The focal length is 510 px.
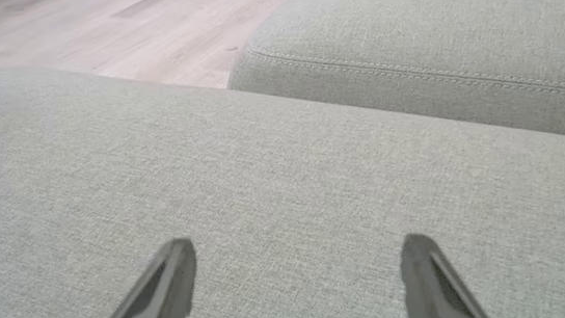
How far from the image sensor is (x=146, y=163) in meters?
0.297

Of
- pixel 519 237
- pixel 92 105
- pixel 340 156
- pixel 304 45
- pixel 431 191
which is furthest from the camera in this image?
pixel 304 45

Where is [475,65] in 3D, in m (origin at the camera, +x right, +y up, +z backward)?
(0.178, 0.085, -0.481)

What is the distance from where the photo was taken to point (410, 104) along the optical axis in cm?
49.7

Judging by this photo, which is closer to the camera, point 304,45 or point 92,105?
point 92,105

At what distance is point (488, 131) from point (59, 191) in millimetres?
254

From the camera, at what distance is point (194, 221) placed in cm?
24.3

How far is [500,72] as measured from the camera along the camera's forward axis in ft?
1.544

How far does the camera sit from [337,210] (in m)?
0.243

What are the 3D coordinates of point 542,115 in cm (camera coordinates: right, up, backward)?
(22.9, 3.8, -45.1)

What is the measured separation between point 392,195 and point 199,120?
0.505 feet

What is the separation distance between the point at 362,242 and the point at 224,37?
1.441m

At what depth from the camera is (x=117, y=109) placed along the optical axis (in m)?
0.377

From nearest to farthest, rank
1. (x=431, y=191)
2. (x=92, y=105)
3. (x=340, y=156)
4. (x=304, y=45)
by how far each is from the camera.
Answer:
(x=431, y=191), (x=340, y=156), (x=92, y=105), (x=304, y=45)

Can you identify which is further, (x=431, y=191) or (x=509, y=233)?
(x=431, y=191)

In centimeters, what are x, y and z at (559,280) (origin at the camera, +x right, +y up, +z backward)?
(10.8, -4.7, -19.3)

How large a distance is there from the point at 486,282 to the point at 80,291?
0.542 ft

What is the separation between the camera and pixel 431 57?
49.8 cm

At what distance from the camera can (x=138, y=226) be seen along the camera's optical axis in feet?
0.802

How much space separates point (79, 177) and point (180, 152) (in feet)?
0.190

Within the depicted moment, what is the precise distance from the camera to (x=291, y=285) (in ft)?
0.662

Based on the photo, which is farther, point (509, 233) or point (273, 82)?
point (273, 82)

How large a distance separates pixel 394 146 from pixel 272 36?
0.312m
